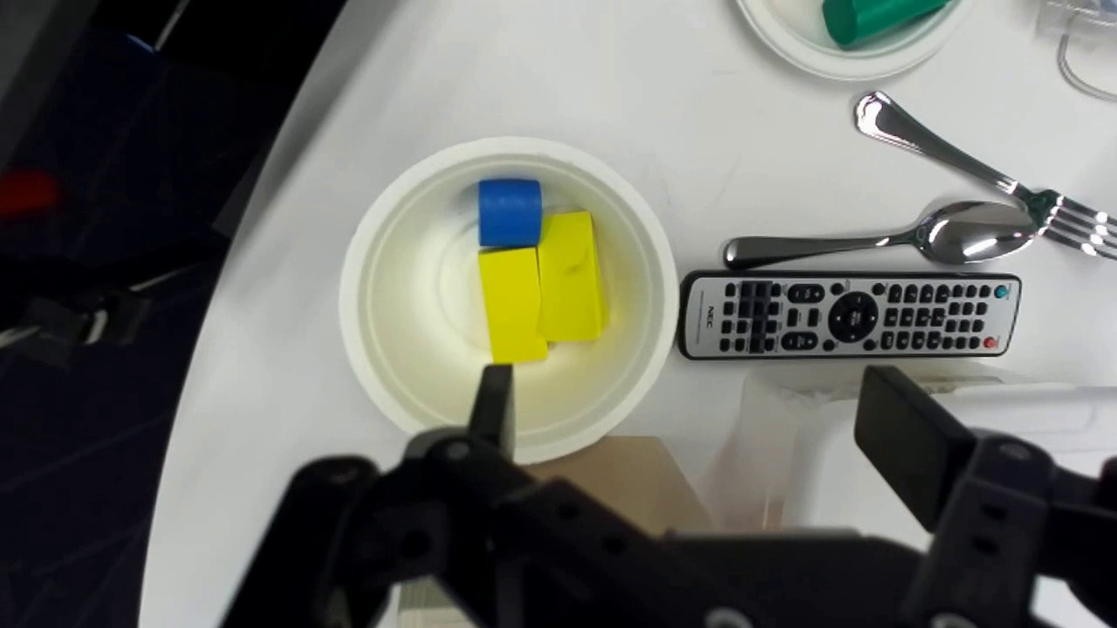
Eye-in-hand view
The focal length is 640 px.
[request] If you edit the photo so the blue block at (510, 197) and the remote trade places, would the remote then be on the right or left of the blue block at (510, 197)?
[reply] left
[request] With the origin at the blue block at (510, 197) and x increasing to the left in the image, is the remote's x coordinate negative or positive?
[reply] negative
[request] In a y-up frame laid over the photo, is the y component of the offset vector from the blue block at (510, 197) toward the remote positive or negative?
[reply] negative
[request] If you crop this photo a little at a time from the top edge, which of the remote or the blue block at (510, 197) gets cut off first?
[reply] the blue block
